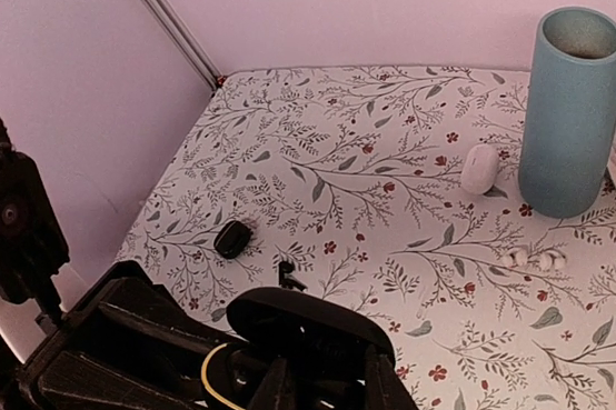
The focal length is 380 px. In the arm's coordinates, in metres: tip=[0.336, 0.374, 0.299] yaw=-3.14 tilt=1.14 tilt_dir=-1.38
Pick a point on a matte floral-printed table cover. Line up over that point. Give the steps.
Matte floral-printed table cover: pixel (338, 160)
Spot straight below the gripper: (335, 373)
Offset right in the image ≈ -0.096 m
Offset up in the image ≈ 0.328 m
Image right, in the arm's axes = (cos(yaw), sin(yaw)) = (cos(-3.14), sin(-3.14)) = (-1.000, -0.002)
Image up, in the arm's axes = (-sin(yaw), cos(yaw)) = (0.002, -1.000)
Move = offset right × image right + offset up × image up = -0.096 × (-1.000, -0.002) + 0.328 × (0.002, -1.000) = (0.097, -0.328) m
New position = tip + move = (0.336, 0.374) + (0.097, -0.328) = (0.433, 0.046) m
Length of the move = √(0.097² + (-0.328)²) = 0.342 m
Lined up before moving (within 0.02 m)? 0.342 ≥ 0.02, so no
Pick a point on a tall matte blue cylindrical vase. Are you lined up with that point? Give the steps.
Tall matte blue cylindrical vase: pixel (580, 46)
Spot straight below the gripper: (335, 373)
Offset right in the image ≈ 0.184 m
Offset up in the image ≈ 0.218 m
Image right, in the arm's axes = (cos(yaw), sin(yaw)) = (cos(-3.14), sin(-3.14)) = (-1.000, -0.002)
Image up, in the arm's axes = (-sin(yaw), cos(yaw)) = (0.002, -1.000)
Move = offset right × image right + offset up × image up = 0.184 × (-1.000, -0.002) + 0.218 × (0.002, -1.000) = (-0.184, -0.218) m
New position = tip + move = (0.336, 0.374) + (-0.184, -0.218) = (0.152, 0.156) m
Length of the move = √((-0.184)² + (-0.218)²) = 0.285 m
Lined up (within 0.02 m)? 0.285 ≥ 0.02, so no
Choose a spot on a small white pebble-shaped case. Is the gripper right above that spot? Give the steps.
Small white pebble-shaped case: pixel (479, 173)
Spot straight below the gripper: (335, 373)
Offset right in the image ≈ 0.080 m
Offset up in the image ≈ 0.236 m
Image right, in the arm's axes = (cos(yaw), sin(yaw)) = (cos(-3.14), sin(-3.14)) = (-1.000, -0.002)
Image up, in the arm's axes = (-sin(yaw), cos(yaw)) = (0.002, -1.000)
Move = offset right × image right + offset up × image up = 0.080 × (-1.000, -0.002) + 0.236 × (0.002, -1.000) = (-0.080, -0.236) m
New position = tip + move = (0.336, 0.374) + (-0.080, -0.236) = (0.256, 0.138) m
Length of the move = √((-0.080)² + (-0.236)²) = 0.249 m
Lined up (within 0.02 m)? 0.249 ≥ 0.02, so no
